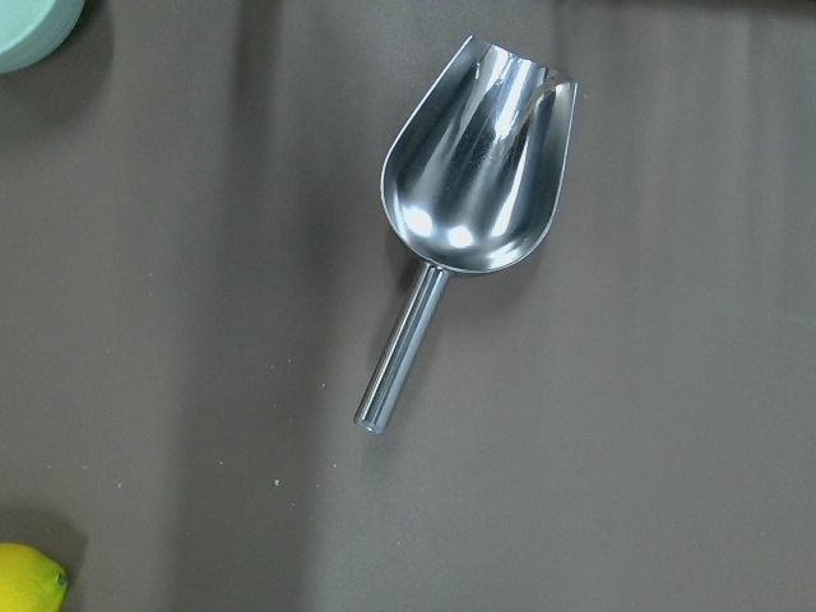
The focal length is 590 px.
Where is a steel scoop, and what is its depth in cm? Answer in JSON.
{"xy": [472, 177], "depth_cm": 33.8}
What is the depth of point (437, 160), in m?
0.337
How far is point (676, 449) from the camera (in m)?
0.362
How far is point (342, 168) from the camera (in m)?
0.365
